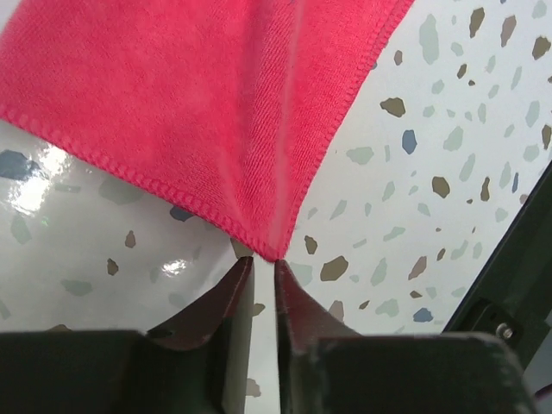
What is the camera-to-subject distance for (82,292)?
0.541 ft

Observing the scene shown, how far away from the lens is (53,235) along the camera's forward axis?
154mm

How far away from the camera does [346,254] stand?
22.1 centimetres

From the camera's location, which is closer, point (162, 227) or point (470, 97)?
point (162, 227)

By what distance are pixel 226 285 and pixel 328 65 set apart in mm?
128

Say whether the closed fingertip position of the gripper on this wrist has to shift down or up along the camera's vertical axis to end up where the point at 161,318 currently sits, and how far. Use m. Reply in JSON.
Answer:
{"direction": "down", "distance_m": 0.035}

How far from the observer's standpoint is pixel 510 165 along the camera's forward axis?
0.261 m

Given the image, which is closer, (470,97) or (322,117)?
(322,117)

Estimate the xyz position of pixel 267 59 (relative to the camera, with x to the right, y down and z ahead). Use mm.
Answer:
(-6, -70, 157)

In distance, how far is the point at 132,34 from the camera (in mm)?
140

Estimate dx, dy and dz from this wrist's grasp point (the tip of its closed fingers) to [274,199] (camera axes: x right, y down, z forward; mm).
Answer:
(5, -29, 19)

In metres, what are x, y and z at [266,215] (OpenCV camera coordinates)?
(-0.008, 0.003, 0.166)

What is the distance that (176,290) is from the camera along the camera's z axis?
0.600 feet

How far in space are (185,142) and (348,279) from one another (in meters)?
0.139

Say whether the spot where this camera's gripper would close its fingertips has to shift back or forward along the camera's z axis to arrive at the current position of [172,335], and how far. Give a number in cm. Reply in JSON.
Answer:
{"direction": "back", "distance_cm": 7.8}

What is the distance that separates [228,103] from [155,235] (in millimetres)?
75

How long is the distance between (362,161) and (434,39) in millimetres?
89

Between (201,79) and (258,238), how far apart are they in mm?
79

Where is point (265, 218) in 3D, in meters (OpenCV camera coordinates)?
(-0.008, 0.004, 0.166)

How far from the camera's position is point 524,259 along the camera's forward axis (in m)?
0.291

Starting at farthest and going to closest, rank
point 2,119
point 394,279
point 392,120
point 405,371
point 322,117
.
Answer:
1. point 394,279
2. point 392,120
3. point 322,117
4. point 2,119
5. point 405,371

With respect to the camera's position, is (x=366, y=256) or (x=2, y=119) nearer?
(x=2, y=119)

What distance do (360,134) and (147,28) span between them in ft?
0.413

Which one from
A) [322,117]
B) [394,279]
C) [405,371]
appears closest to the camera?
[405,371]

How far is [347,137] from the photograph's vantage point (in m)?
0.201

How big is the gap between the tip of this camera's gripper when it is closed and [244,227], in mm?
23

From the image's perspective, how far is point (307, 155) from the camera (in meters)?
0.178
